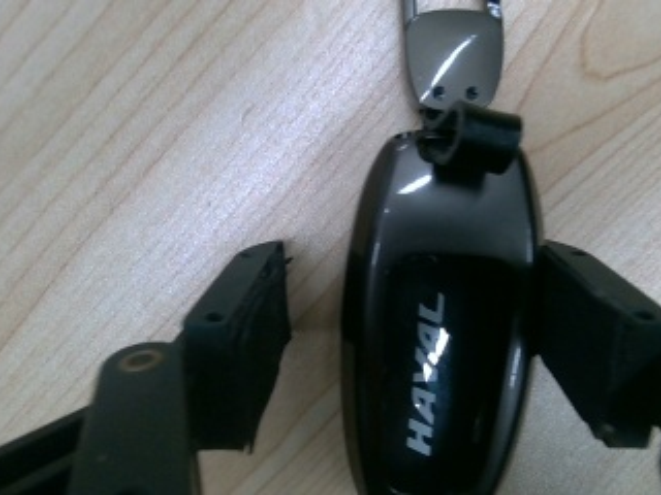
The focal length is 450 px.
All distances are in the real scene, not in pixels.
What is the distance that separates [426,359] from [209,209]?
6.1 cm

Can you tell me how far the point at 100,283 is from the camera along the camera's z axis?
11.2 cm

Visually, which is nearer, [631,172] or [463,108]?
[463,108]

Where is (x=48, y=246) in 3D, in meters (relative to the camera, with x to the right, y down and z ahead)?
(-0.067, 0.000, 0.111)

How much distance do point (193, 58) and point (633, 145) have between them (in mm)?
103

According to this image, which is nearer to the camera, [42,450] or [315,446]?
[42,450]

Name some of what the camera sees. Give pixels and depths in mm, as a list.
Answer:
- pale wood-grain tabletop (110, 133): 107 mm

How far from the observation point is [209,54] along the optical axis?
10.3 cm

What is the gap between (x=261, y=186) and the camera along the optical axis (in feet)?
0.35

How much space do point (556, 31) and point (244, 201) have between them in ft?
0.27

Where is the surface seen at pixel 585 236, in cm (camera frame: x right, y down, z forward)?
(6.1, -0.3, 10.2)

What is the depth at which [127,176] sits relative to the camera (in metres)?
0.11

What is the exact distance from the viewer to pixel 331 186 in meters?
0.10

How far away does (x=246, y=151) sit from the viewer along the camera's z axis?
4.15 inches

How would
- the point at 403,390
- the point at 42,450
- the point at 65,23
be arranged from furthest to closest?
the point at 65,23
the point at 403,390
the point at 42,450

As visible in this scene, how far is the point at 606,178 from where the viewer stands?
100 mm

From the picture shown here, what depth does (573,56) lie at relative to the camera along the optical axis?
0.10m

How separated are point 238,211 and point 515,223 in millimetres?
62
